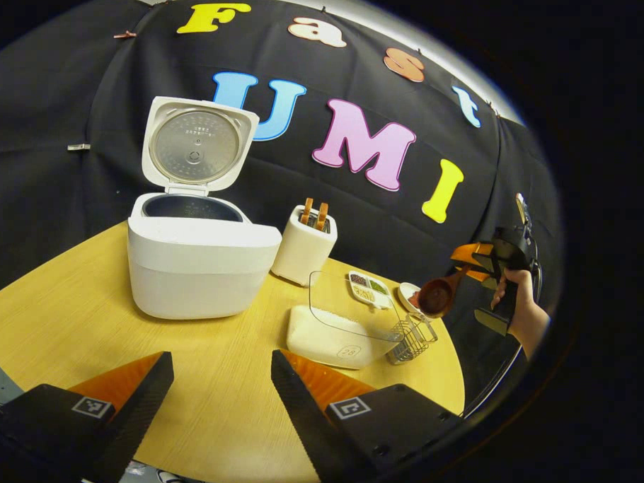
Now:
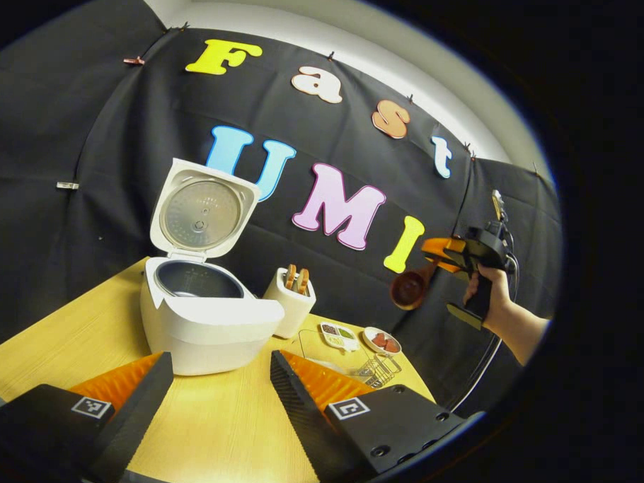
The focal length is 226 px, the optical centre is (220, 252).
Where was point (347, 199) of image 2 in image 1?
[371, 134]
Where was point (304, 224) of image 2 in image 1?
[326, 160]
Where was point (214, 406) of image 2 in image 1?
[195, 358]
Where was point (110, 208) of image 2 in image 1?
[122, 162]
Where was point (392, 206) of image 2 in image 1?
[424, 147]
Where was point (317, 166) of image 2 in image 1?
[332, 102]
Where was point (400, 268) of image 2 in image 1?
[441, 217]
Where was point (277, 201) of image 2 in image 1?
[292, 137]
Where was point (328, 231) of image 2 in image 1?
[355, 168]
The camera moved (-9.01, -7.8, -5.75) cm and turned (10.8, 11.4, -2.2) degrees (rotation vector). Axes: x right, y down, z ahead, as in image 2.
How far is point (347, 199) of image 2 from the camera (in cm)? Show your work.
In image 1: (371, 134)
Lens distortion: too large to triangulate
Depth ≈ 74.7 cm
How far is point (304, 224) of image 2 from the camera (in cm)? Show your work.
In image 1: (326, 160)
Lens distortion: too large to triangulate
Depth ≈ 79.4 cm
